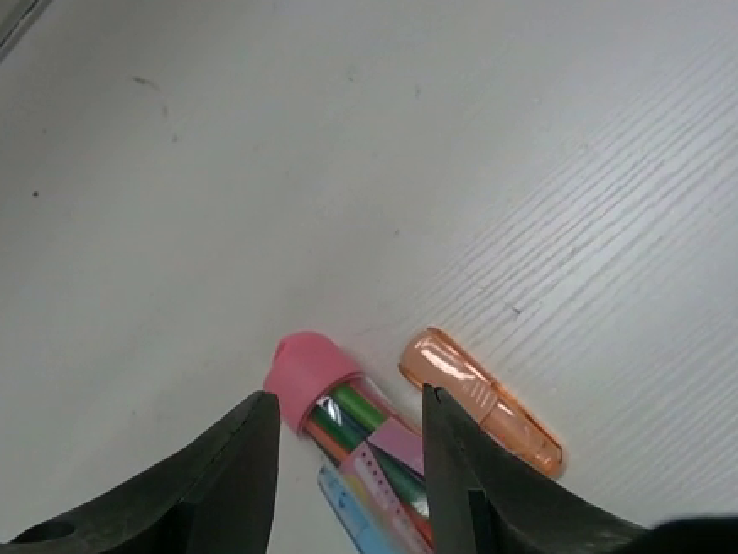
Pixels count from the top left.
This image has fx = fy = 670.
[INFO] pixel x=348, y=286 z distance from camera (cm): 33.6
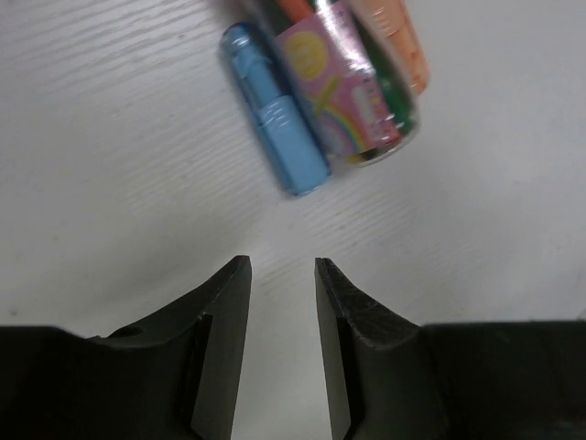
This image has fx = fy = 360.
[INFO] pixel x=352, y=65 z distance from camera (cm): 14.8
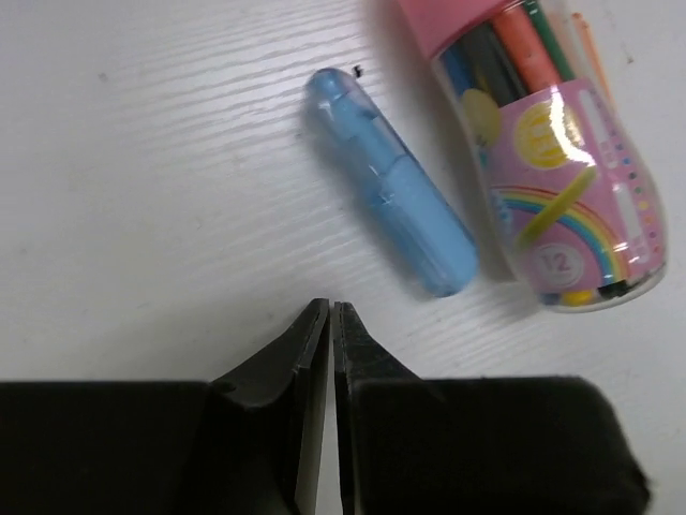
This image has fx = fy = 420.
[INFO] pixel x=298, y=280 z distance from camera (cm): 14.9
